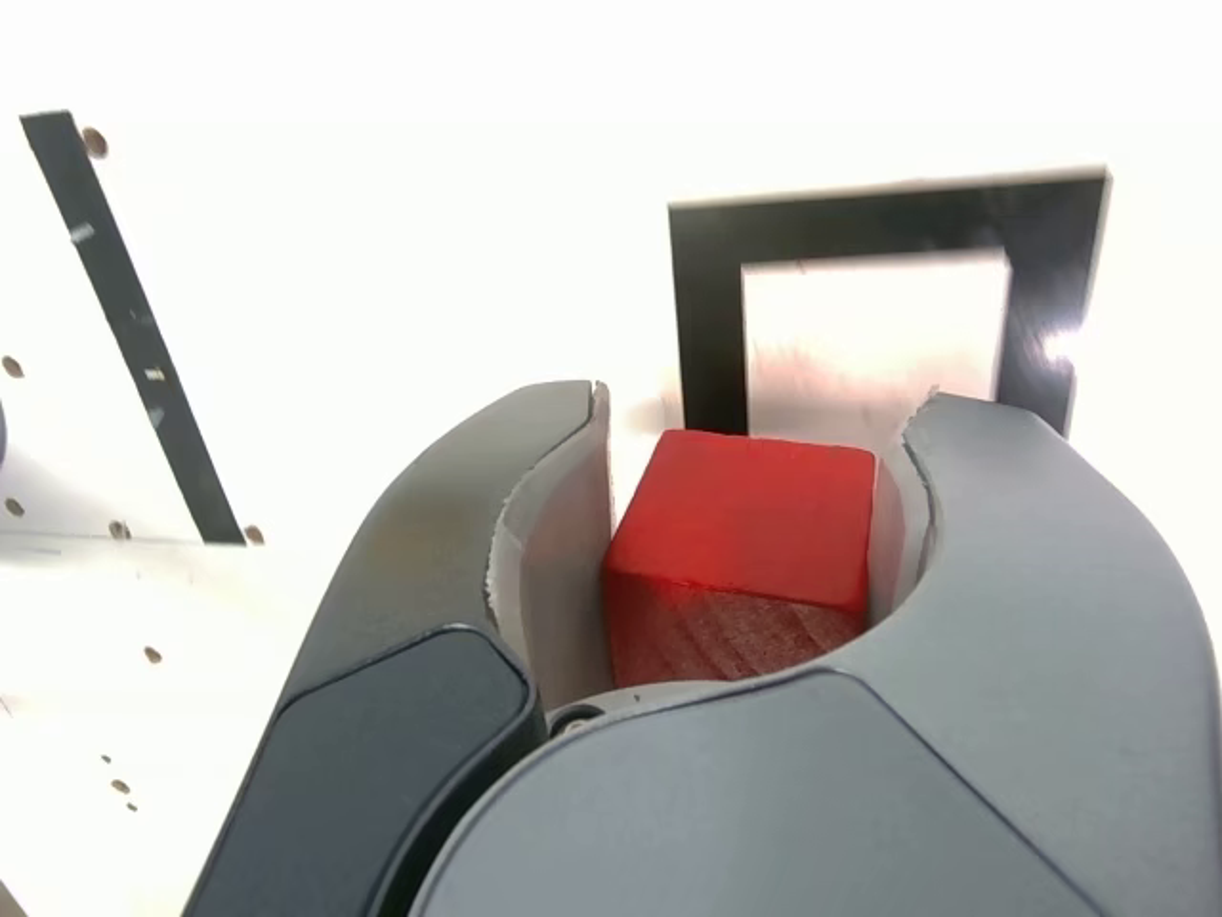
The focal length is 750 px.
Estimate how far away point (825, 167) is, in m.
0.17
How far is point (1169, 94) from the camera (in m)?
0.15
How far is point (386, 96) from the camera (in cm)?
18.9
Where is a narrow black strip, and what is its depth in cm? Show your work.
Location: (138, 329)
Edge pixels: (45, 113), (230, 543)
Size in pixels = √((230 - 45)² + (543 - 113)²) = 468 px
Real size ≈ 14.8 cm
Distance = focal length × real size / size in pixels = 750 × 14.8 / 468 = 23.7 cm
